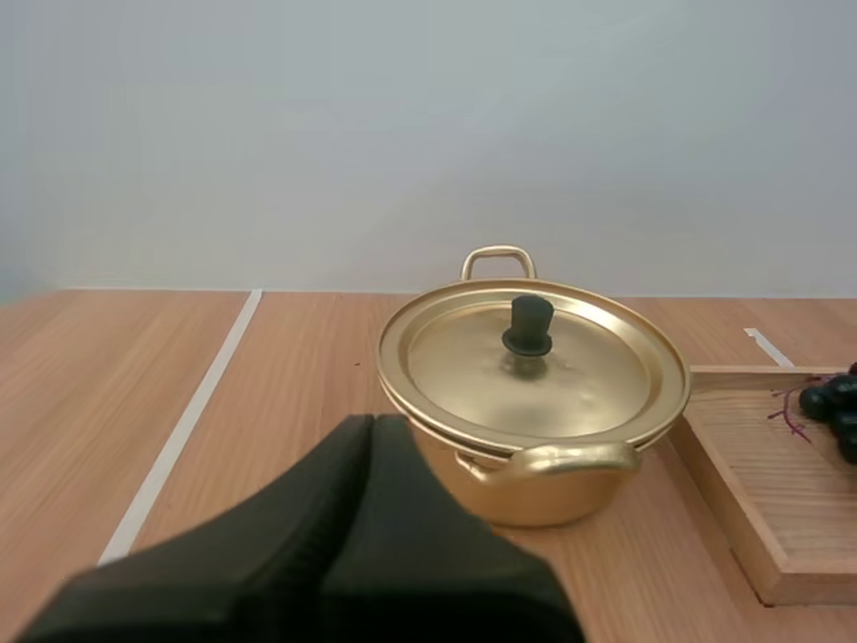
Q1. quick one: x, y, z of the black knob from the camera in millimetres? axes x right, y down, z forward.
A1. (49, 3, 278)

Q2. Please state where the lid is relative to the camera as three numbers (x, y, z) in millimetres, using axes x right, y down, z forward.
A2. (78, 32, 270)

